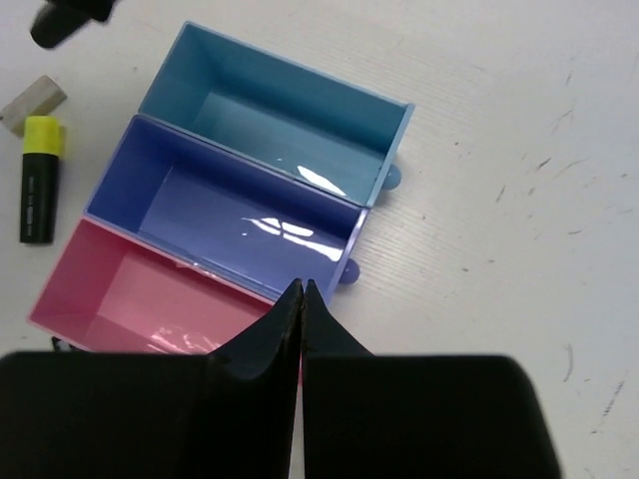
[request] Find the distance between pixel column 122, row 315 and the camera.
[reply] 305 mm
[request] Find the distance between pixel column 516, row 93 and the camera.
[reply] 324 mm
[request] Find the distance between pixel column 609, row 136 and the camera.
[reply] 316 mm
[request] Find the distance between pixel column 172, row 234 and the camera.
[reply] 312 mm
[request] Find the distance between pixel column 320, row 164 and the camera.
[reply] 317 mm
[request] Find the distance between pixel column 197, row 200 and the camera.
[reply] 316 mm
